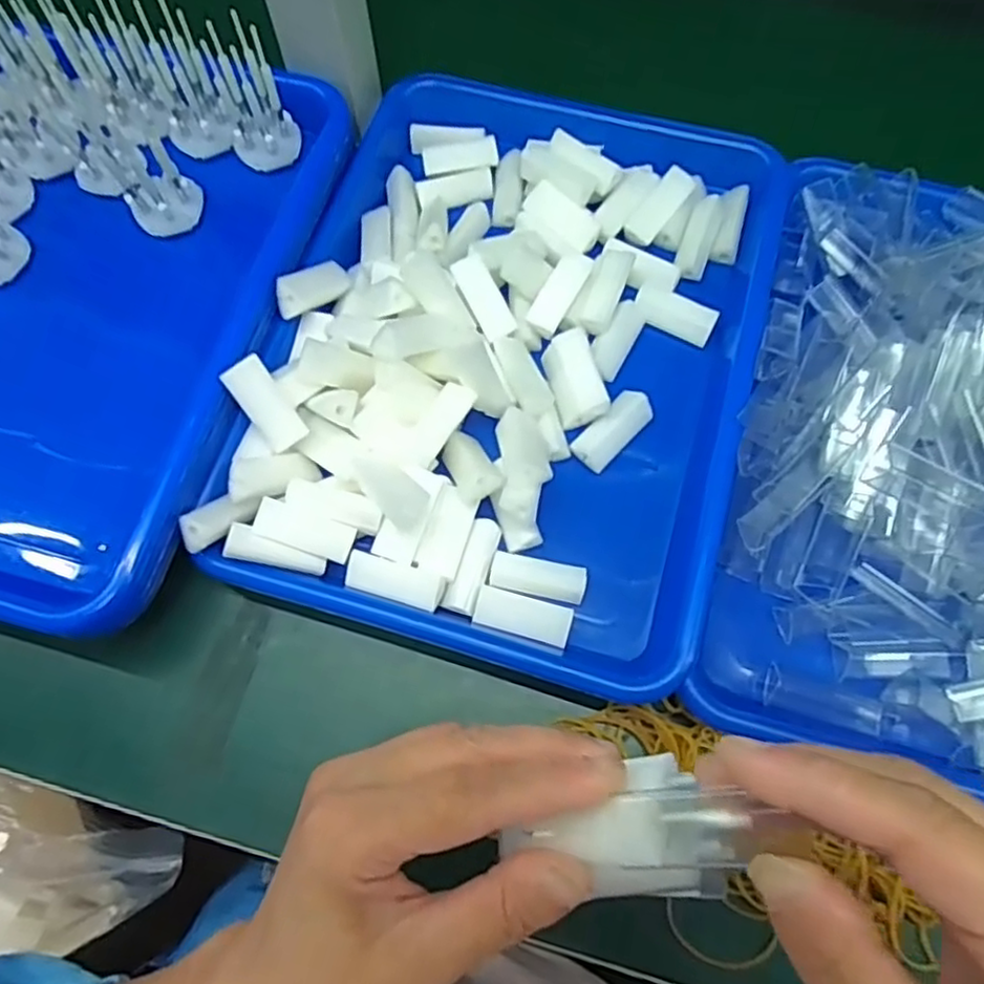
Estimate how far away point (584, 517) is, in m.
0.352
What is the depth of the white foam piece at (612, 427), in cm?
36.8
